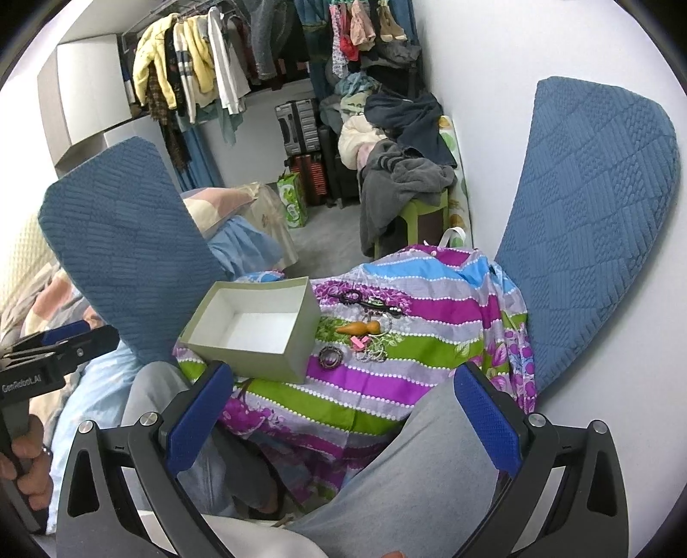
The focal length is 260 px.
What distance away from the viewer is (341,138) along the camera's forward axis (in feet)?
4.671

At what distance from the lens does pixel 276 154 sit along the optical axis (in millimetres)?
2243

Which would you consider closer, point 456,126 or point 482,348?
point 482,348

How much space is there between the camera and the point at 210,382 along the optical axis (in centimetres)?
9.4

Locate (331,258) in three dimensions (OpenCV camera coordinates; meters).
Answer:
(-0.056, -0.161, 1.482)

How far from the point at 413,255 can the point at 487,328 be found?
273mm

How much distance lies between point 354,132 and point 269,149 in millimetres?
1237

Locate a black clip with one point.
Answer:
(364, 302)

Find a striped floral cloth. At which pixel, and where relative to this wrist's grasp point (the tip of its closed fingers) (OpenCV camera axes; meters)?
[433, 300], offset (0.207, -0.005, 0.441)

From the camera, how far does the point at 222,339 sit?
582mm

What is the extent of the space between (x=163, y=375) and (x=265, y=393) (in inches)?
7.88

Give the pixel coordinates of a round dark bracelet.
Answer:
[329, 356]

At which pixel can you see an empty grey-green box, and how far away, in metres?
[253, 329], 0.593 metres

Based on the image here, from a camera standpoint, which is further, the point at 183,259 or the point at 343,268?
the point at 343,268

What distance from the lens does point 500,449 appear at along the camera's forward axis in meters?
0.065

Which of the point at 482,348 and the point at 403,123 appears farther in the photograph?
the point at 403,123

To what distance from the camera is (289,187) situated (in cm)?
159.4

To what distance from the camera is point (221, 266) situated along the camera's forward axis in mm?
699

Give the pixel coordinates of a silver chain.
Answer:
(375, 353)

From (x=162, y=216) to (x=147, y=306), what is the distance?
21.0 cm

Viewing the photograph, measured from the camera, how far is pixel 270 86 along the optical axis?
1712mm

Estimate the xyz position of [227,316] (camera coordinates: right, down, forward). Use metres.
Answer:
(-0.283, 0.073, 0.613)
